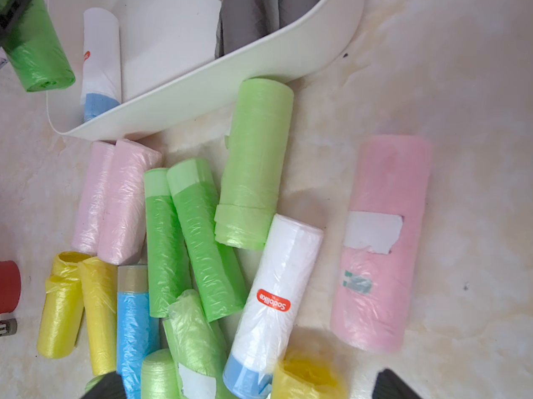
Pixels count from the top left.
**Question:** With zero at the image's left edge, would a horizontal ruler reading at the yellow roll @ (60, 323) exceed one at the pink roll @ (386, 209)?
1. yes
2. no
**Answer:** 2. no

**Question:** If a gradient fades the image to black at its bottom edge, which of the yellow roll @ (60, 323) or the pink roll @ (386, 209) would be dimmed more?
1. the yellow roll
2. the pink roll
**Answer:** 1. the yellow roll

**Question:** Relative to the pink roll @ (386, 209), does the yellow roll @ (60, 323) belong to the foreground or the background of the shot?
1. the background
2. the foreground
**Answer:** 1. the background

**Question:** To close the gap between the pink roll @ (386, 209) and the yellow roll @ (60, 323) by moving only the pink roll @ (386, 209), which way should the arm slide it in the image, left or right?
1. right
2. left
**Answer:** 2. left

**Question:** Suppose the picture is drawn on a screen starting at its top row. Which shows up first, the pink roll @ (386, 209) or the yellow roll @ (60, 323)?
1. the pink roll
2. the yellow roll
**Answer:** 1. the pink roll

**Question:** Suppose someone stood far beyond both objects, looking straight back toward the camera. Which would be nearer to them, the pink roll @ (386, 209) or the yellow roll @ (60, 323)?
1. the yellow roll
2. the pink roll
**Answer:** 1. the yellow roll

